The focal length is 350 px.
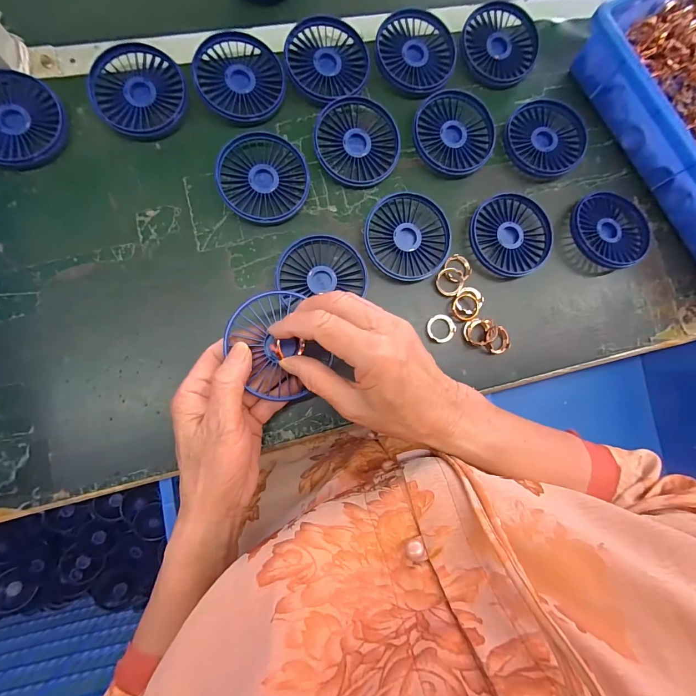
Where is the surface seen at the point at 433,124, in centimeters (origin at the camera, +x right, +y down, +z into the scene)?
(9.0, -23.7, 36.7)

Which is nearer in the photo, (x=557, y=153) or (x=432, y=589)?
(x=432, y=589)

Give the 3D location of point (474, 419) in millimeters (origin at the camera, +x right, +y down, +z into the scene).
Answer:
(89, 51, 243)

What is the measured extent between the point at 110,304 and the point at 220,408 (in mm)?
170

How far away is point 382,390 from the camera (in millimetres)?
217

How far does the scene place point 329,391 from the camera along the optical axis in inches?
9.57

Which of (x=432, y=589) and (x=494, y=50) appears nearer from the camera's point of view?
(x=432, y=589)

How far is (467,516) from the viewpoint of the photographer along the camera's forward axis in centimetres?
20.0

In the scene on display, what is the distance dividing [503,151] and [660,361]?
66.6cm

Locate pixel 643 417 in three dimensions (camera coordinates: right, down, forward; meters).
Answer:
(0.667, 0.156, 0.782)

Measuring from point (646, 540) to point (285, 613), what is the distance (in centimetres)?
19.0

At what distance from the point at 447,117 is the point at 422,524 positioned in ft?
1.279

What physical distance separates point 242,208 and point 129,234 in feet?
0.361

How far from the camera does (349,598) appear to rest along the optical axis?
0.613ft

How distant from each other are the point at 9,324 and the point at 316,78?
0.377 meters

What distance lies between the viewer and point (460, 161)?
0.367m

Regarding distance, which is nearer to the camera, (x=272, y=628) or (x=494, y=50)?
(x=272, y=628)

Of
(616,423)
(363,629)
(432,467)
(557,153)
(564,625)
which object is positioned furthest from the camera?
(616,423)

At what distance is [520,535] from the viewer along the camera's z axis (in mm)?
184

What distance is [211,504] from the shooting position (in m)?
0.233

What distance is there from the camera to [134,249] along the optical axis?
329 millimetres

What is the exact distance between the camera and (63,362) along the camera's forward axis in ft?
1.021

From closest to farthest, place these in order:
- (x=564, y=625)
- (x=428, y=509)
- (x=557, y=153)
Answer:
(x=564, y=625) < (x=428, y=509) < (x=557, y=153)
